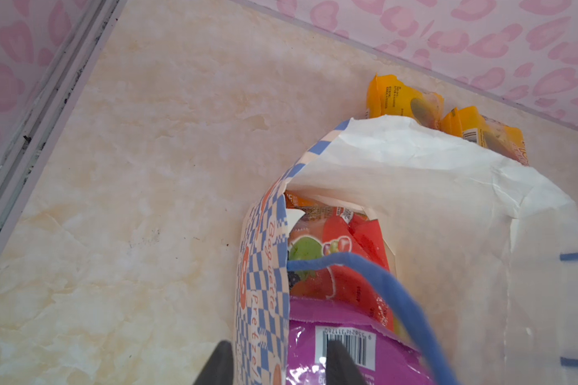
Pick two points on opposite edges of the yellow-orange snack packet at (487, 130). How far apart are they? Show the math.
True size ≈ 15.1 cm
Edges: (447, 114), (525, 146)
Size in pixels = √((525 - 447)² + (146 - 114)²) = 84 px
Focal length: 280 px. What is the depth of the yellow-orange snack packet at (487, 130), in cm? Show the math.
Distance from the camera = focal length · true size / size in pixels = 280 · 15.1 / 84 = 50.3 cm
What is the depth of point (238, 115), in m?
0.47
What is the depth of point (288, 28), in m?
0.54
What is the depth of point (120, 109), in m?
0.43
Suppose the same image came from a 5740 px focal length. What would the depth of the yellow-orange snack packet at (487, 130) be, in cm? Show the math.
Distance from the camera = focal length · true size / size in pixels = 5740 · 15.1 / 84 = 1031.8 cm
